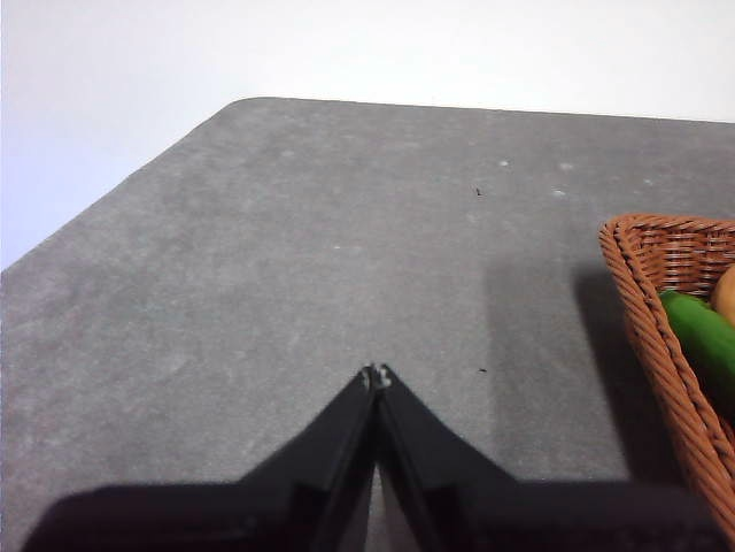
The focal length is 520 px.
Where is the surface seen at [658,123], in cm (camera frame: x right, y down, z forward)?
(36.2, -19.6, 67.2)

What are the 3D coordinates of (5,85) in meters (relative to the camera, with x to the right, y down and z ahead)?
(-0.543, -0.280, 0.762)

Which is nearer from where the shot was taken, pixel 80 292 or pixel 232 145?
pixel 80 292

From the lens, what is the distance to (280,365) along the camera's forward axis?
301 millimetres

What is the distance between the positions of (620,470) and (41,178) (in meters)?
0.914

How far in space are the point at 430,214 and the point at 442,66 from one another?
12.68 inches

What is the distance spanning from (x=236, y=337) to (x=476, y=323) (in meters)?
0.151

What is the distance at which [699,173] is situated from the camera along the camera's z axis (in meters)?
0.543

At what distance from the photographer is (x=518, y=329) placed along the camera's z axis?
332 millimetres

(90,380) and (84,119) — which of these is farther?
(84,119)

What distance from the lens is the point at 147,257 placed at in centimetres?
39.2

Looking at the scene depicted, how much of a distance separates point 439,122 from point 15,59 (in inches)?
24.00

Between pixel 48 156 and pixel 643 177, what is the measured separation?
83.7 centimetres

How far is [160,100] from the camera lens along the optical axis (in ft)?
2.474

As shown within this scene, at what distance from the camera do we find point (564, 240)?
424 millimetres

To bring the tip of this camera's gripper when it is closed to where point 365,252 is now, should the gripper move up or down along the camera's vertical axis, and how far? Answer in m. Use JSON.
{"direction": "up", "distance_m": 0.046}

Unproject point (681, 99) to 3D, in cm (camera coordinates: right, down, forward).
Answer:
(39.6, -23.0, 67.9)

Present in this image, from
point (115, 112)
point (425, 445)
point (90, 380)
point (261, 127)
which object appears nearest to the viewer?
point (425, 445)

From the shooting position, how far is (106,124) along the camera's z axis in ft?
2.566

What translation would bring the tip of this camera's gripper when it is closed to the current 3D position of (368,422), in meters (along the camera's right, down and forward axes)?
(-0.002, 0.003, -0.024)

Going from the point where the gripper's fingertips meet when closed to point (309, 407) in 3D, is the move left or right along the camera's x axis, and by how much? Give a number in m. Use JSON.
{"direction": "left", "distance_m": 0.035}

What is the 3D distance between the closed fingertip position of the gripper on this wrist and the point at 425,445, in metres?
0.044

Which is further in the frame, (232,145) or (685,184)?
(232,145)

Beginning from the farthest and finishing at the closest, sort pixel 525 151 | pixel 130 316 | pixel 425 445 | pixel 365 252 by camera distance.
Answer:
pixel 525 151 → pixel 365 252 → pixel 130 316 → pixel 425 445

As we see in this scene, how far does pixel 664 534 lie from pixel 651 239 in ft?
1.016

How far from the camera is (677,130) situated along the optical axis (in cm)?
65.1

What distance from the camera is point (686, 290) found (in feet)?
1.085
